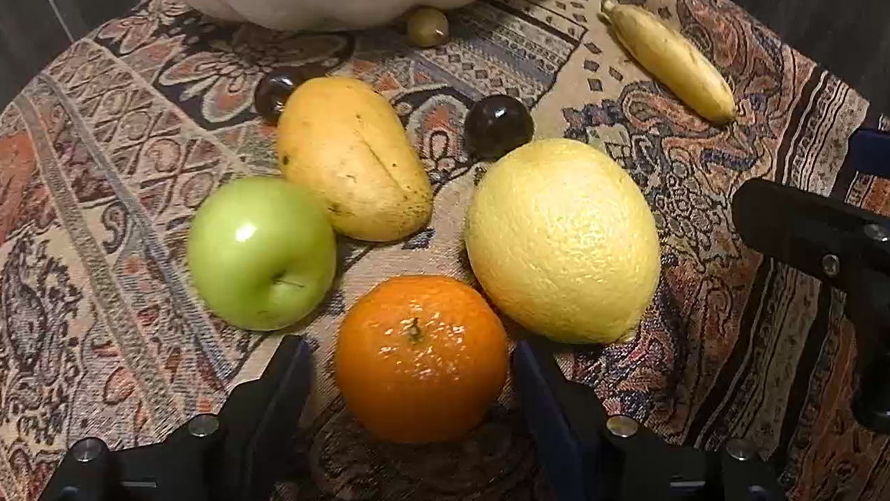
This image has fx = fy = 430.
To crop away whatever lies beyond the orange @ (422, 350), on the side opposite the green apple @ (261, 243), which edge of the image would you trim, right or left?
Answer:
right
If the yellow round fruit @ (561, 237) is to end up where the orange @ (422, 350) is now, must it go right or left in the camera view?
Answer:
left
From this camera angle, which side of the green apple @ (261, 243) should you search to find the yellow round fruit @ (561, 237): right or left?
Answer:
right
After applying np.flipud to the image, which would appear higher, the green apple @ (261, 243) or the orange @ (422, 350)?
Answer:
the orange
